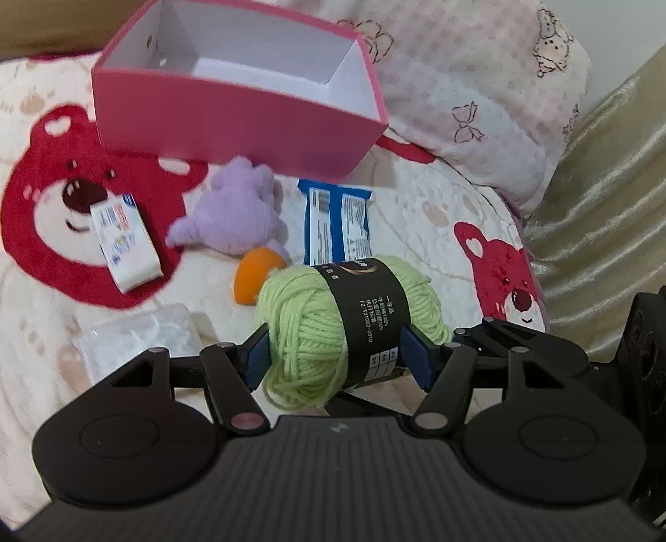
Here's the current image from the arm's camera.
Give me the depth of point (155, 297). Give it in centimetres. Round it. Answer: 23
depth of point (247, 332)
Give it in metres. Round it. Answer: 0.25
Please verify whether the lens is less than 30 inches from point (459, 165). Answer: Yep.
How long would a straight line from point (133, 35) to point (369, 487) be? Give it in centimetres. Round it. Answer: 40
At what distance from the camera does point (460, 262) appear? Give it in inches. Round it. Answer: 15
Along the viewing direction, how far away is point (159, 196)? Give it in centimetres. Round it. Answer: 26
